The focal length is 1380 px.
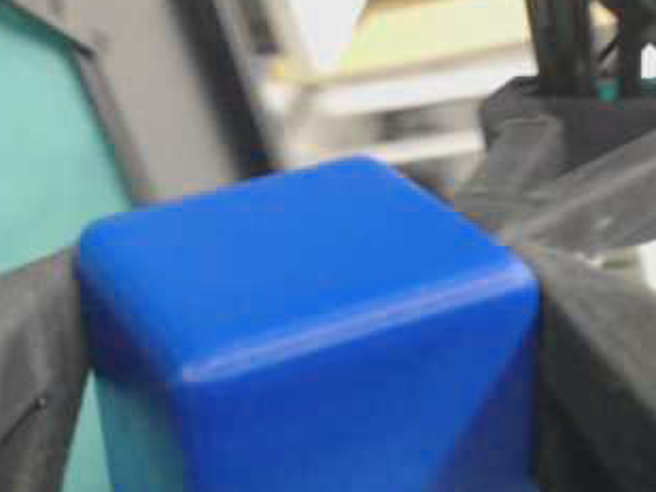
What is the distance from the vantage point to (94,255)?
0.147 m

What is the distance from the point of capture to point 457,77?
223.5 cm

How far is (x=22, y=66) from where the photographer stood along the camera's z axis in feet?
2.035

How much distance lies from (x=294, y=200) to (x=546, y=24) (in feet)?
0.567

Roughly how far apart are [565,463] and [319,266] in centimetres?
3.1

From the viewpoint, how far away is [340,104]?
91.05 inches

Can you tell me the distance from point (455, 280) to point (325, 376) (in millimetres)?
16

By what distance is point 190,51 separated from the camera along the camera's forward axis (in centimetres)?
76.2

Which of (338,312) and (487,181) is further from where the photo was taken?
(487,181)

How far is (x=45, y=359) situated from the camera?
0.450 feet

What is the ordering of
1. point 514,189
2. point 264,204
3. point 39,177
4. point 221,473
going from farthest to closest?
1. point 39,177
2. point 514,189
3. point 264,204
4. point 221,473

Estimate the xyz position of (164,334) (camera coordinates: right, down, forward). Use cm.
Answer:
(-1.5, 0.8, 13.0)

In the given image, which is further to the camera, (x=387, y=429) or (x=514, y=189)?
(x=514, y=189)

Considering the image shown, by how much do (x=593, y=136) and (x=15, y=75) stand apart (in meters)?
0.375

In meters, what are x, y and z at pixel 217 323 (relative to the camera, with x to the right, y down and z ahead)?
(-0.010, 0.007, 0.131)

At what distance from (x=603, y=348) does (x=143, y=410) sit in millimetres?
47

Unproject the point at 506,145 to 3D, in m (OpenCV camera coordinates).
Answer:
(0.037, -0.021, 0.289)

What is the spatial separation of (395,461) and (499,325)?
0.056 feet

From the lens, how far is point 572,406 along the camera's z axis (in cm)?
12.6

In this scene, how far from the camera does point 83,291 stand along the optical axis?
0.147 m

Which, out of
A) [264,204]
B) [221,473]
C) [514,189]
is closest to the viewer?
[221,473]

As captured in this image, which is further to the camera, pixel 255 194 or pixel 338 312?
pixel 255 194

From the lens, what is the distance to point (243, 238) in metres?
0.147
